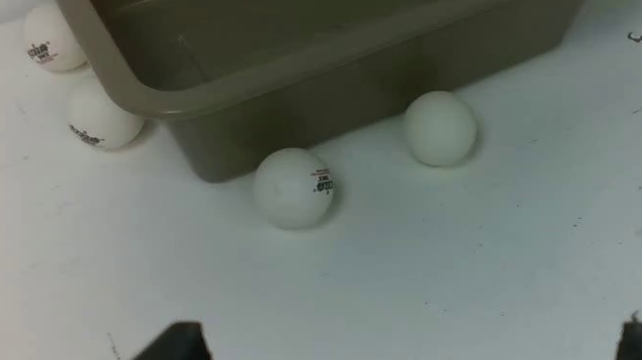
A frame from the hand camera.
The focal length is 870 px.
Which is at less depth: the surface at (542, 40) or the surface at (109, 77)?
surface at (109, 77)
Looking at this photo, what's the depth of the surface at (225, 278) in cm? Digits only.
43.7
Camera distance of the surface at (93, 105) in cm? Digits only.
47.3
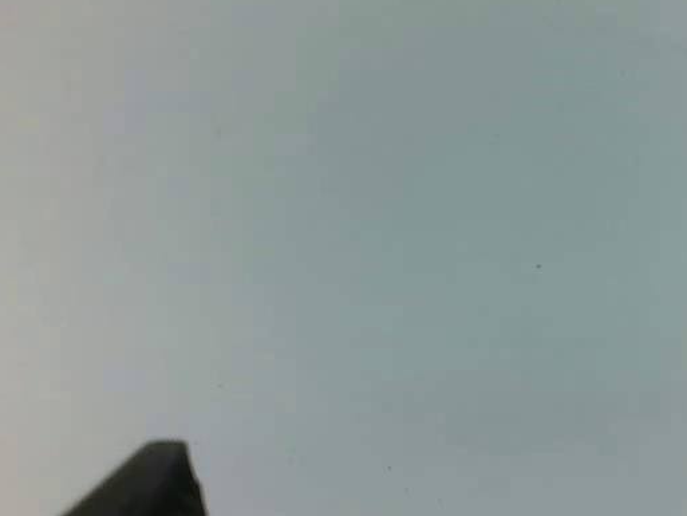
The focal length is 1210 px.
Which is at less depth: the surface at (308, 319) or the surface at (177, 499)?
surface at (177, 499)
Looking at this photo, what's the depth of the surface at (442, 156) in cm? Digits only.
37.7
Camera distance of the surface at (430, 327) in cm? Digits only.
32.6
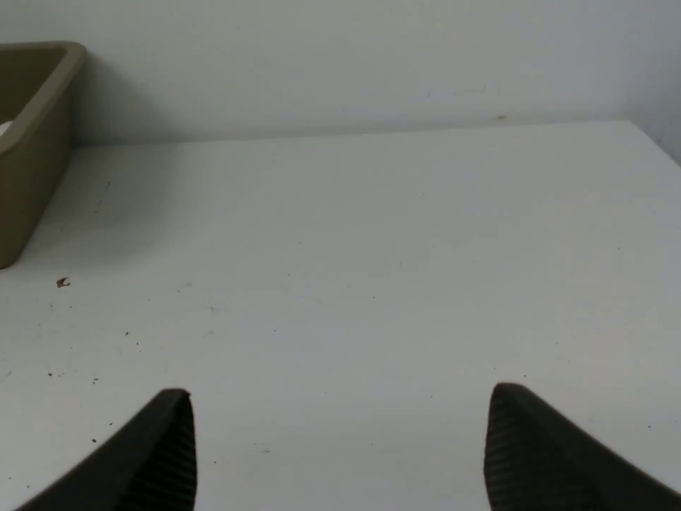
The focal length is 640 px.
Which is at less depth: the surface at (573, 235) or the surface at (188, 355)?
surface at (188, 355)
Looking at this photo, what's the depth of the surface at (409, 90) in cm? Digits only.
57.8
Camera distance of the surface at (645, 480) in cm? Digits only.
8.4
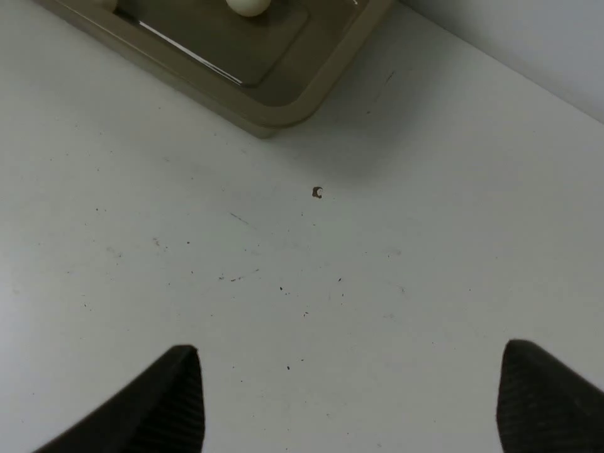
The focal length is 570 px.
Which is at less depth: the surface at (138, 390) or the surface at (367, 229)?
surface at (138, 390)
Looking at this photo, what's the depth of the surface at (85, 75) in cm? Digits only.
45.6
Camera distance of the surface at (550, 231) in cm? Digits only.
47.2
